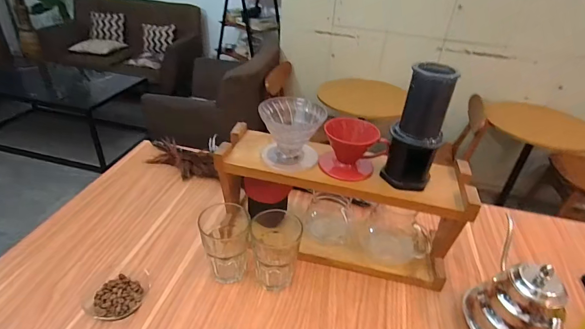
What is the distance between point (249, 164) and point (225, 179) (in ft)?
0.231

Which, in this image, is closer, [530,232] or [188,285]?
[188,285]

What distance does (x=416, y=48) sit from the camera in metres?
2.198

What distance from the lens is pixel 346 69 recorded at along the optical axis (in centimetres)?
232.1

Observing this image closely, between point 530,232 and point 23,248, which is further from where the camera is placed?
point 530,232

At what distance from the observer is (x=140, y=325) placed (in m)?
0.548

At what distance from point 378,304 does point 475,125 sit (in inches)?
67.77

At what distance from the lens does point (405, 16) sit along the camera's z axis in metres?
2.105

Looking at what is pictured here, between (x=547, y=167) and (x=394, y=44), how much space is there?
4.035ft

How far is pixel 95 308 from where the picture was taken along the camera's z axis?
0.557m

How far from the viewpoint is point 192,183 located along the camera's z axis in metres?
0.837

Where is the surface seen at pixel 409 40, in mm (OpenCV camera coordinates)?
(738, -785, 2181)

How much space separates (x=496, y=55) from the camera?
2.177 meters

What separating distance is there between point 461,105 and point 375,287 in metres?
2.128

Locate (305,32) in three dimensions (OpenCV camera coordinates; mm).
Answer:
(83, -859, 2249)

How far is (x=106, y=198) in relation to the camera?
2.572 ft

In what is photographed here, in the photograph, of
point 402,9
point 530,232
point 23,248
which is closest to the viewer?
point 23,248

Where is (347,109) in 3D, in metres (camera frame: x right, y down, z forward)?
(0.349, -0.349, 2.190)

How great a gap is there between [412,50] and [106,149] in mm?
2103

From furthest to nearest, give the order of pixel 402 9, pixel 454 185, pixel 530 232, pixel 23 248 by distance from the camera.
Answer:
pixel 402 9 → pixel 530 232 → pixel 23 248 → pixel 454 185

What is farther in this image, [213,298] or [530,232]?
[530,232]

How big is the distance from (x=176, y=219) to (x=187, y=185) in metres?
0.113

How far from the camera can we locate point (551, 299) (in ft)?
1.650
